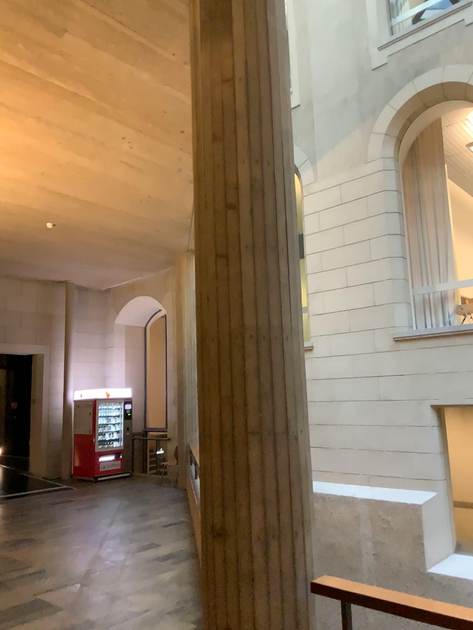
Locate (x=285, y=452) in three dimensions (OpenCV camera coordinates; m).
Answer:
(0.22, 0.64, 2.32)

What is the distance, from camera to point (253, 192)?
8.27 feet

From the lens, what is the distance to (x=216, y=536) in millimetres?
2332

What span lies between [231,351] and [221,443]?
1.37ft

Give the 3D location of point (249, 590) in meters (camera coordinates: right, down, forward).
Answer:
(0.06, 1.19, 2.21)

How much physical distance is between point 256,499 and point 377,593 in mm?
585

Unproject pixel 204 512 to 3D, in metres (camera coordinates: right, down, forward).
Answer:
(-0.14, 0.93, 2.39)

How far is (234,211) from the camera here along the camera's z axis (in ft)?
8.23

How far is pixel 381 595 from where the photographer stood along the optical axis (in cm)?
200

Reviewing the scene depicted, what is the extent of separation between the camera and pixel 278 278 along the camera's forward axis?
2473 mm

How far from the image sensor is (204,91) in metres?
2.68

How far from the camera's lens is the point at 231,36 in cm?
266

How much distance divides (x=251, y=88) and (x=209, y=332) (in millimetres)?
1243

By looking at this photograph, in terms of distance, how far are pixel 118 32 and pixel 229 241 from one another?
2.93 meters

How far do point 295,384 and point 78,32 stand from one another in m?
3.60

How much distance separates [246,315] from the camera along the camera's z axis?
7.87 ft

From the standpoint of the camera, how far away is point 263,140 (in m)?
2.60
